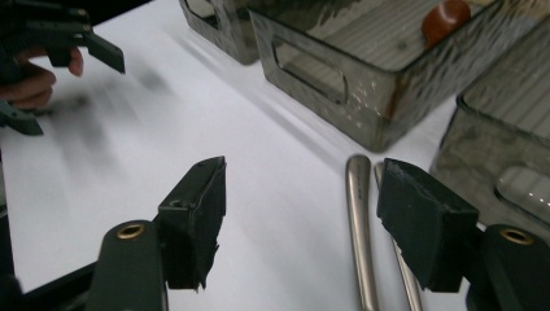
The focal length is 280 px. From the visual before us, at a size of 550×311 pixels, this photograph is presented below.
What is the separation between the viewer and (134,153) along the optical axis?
26.6cm

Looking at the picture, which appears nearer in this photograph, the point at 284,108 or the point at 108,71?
the point at 284,108

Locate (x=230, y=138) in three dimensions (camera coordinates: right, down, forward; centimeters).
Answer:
(-4.0, -1.6, 25.5)

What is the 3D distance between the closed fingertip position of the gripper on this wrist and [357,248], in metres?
0.09

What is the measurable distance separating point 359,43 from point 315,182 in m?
0.18

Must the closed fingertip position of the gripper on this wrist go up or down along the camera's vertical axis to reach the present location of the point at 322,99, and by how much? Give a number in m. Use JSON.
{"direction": "up", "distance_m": 0.052}

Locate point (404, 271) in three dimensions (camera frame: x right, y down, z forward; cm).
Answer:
(7.5, 6.7, 16.2)

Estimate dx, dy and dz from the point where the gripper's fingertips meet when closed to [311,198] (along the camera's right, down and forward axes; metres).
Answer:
(0.018, 0.025, 0.090)

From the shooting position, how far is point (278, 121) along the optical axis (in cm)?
25.6

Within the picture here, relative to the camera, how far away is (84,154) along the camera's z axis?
278 mm

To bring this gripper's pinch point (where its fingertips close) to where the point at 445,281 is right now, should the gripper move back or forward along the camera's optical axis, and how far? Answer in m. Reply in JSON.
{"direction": "back", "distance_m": 0.040}

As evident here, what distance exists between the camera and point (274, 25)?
8.56 inches

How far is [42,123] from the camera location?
325 millimetres

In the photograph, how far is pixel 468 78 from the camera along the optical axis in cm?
24.1

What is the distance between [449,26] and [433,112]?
10.3 centimetres

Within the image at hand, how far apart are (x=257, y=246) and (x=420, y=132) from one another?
0.15 m

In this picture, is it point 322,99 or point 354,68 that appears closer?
point 354,68

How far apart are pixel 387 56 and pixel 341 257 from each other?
0.21 meters

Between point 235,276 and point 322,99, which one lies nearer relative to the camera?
point 235,276

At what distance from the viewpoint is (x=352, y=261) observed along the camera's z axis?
0.17 metres

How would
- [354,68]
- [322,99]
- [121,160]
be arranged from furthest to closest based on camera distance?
[121,160] > [322,99] > [354,68]

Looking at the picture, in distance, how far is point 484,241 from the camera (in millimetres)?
64

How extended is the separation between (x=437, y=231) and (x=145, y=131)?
276 mm

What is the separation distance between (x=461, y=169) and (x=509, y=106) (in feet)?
0.35

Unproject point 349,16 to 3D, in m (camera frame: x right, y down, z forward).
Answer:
(0.088, -0.163, 0.328)

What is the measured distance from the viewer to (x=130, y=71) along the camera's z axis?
14.12 inches

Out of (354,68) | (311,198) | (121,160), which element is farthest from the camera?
(121,160)
